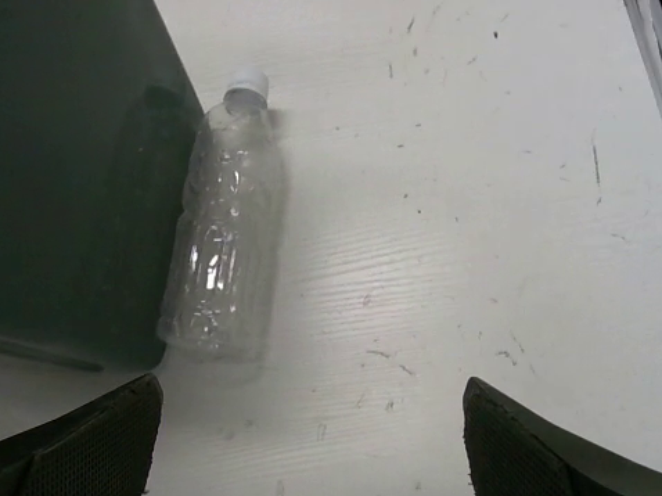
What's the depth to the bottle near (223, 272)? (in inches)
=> 13.6 inches
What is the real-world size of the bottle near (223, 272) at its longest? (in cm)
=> 20.9 centimetres
